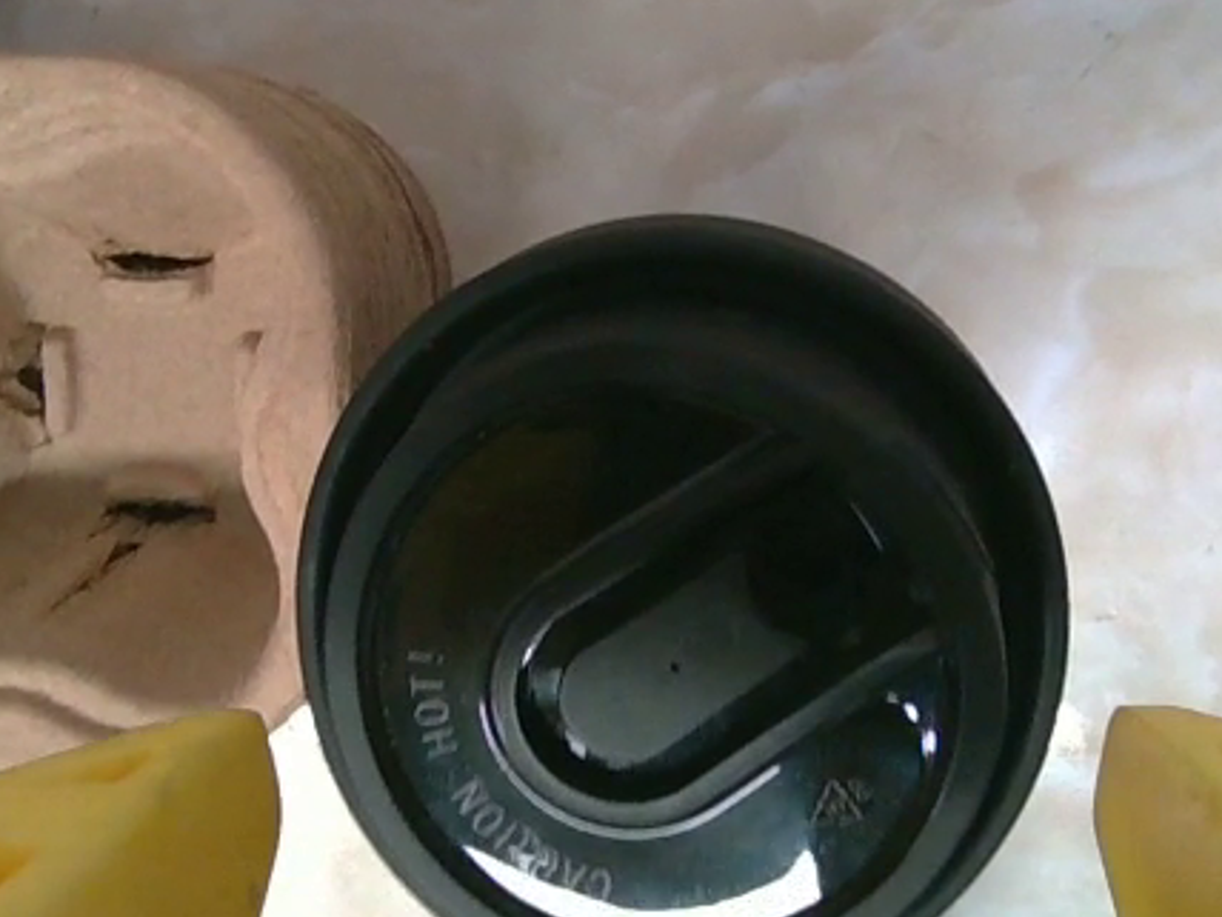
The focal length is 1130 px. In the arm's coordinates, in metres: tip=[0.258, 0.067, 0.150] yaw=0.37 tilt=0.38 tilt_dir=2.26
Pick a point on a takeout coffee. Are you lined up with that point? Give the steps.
Takeout coffee: at (680, 615)
Where the gripper would land: (710, 670)
Offset right in the picture: about -0.003 m
Offset up in the picture: about 0.006 m
Picture right, in the arm's axes = (cos(yaw), sin(yaw)) = (cos(0.37), sin(0.37)) = (0.932, 0.362)
Picture up, in the arm's axes = (-sin(yaw), cos(yaw)) = (-0.362, 0.932)
Move = offset right * picture right + offset up * picture up = -0.003 * (0.932, 0.362) + 0.006 * (-0.362, 0.932) = (-0.005, 0.005) m
New position = tip + move = (0.258, 0.067) + (-0.005, 0.005) = (0.253, 0.072) m
Distance to move = sqrt((-0.005)^2 + 0.005^2) = 0.007 m
Lined up (within 0.02 m)? 0.007 < 0.02, so yes
